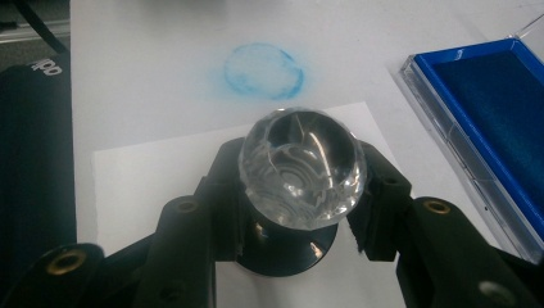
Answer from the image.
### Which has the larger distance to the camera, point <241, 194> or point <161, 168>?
point <161, 168>

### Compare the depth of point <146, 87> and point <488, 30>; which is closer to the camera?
point <146, 87>

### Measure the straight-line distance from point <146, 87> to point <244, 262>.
11.1 cm

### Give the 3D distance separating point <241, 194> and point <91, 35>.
15.5 cm

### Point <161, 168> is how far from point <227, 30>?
10.4 cm

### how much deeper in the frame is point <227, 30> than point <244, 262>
8.0 cm

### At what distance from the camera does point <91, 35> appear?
16.8 cm

